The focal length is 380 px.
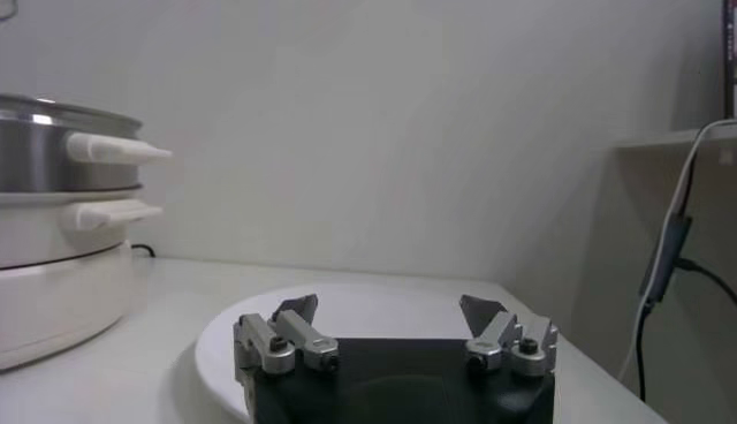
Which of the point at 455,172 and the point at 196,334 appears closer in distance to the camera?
the point at 196,334

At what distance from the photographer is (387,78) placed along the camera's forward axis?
26.20 inches

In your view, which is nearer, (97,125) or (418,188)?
(97,125)

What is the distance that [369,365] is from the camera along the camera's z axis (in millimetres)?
141

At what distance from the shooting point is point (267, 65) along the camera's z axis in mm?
656

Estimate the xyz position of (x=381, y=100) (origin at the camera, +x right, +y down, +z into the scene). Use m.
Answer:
(0.016, -0.200, 0.669)

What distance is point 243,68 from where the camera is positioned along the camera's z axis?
25.81 inches

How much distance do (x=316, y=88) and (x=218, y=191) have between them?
255mm

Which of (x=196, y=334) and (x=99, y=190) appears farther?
(x=196, y=334)

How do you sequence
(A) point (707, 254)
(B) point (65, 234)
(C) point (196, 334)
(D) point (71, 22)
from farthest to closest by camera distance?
(A) point (707, 254), (D) point (71, 22), (C) point (196, 334), (B) point (65, 234)

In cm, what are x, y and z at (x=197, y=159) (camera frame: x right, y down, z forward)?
(-31.3, -9.6, 67.1)

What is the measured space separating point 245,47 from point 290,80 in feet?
0.308

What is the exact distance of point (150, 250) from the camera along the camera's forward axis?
0.687 metres

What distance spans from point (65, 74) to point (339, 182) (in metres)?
0.509

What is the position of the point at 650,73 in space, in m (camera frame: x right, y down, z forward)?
(0.509, -0.258, 0.686)

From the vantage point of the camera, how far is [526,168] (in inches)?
27.40

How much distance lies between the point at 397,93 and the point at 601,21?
38.9cm

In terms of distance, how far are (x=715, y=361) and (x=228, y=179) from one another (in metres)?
1.040

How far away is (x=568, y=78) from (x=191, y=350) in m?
0.724

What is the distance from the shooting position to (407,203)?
69.3 cm

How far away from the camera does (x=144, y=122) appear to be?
660 millimetres

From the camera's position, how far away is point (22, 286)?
295mm

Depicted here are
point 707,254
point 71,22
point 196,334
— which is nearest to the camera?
point 196,334
